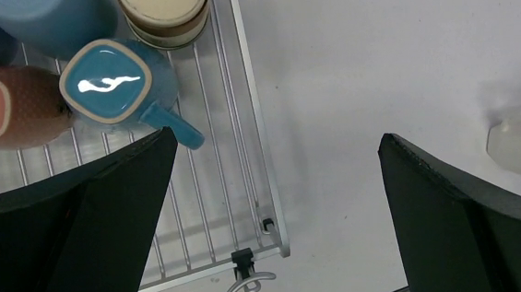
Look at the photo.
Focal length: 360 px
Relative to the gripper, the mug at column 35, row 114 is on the left.
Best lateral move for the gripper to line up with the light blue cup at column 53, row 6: left.
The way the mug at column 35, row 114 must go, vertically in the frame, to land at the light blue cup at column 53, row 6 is up.
